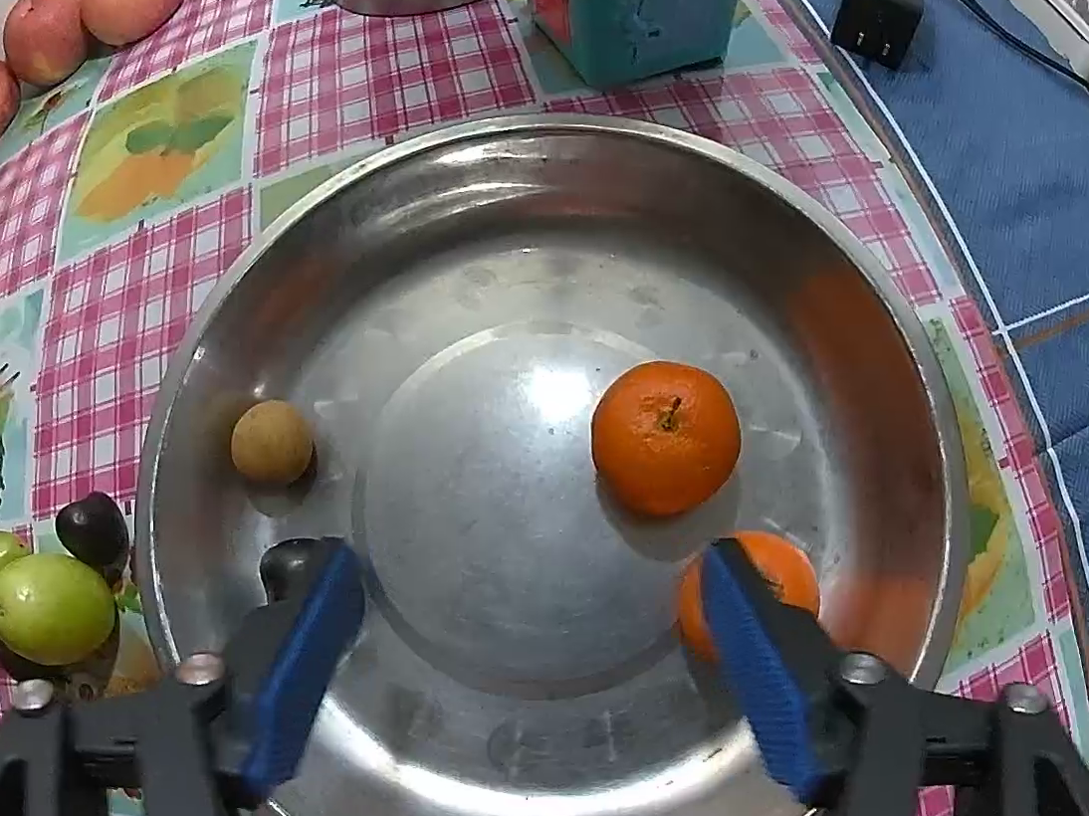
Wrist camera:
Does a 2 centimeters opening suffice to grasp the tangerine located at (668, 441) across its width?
no
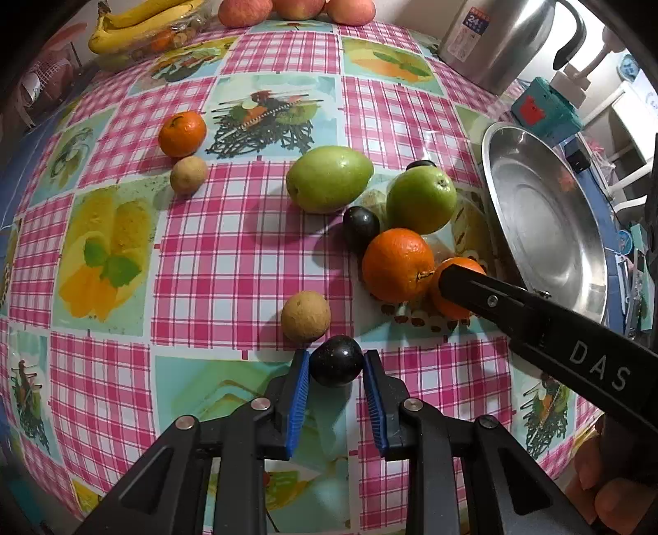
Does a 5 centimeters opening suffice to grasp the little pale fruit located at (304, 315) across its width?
yes
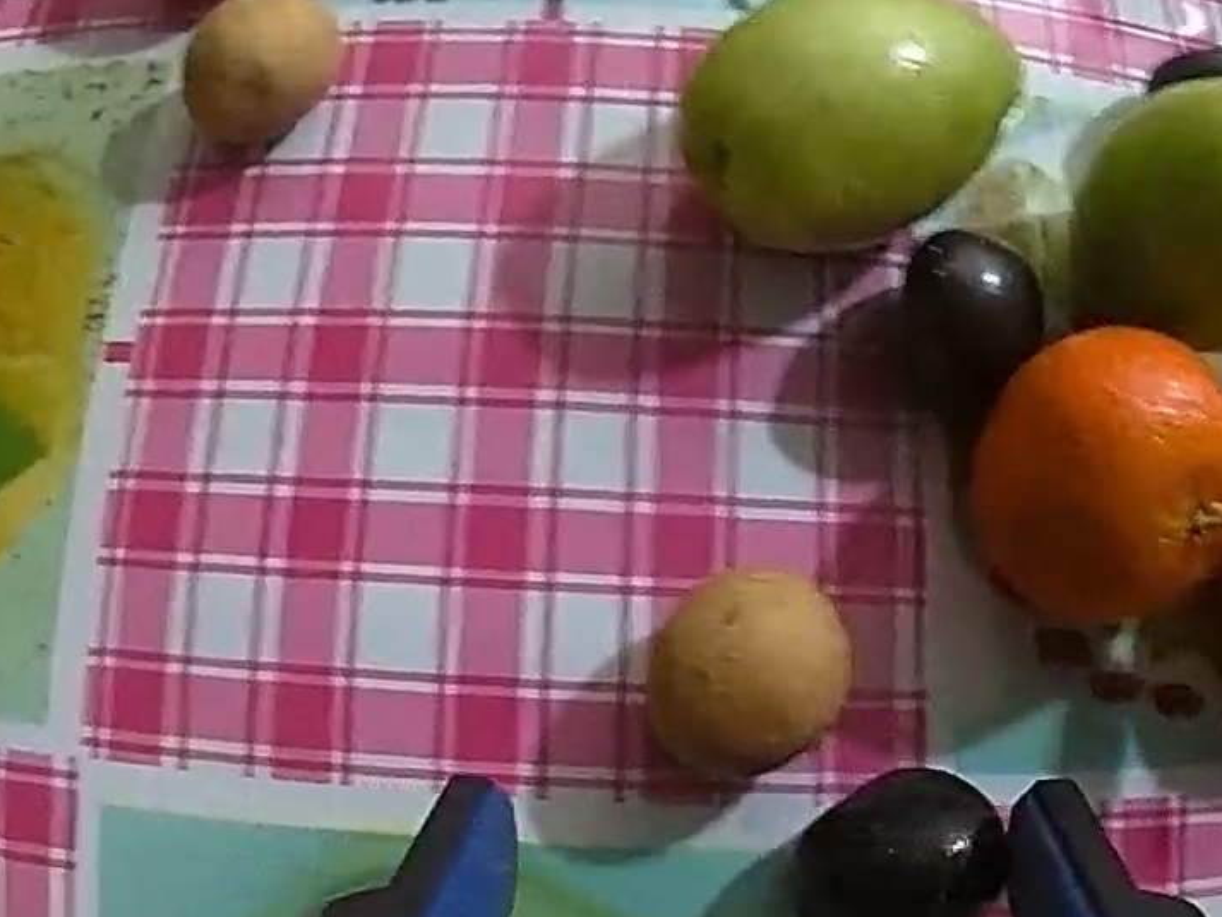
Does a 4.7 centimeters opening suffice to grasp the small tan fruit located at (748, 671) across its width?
yes
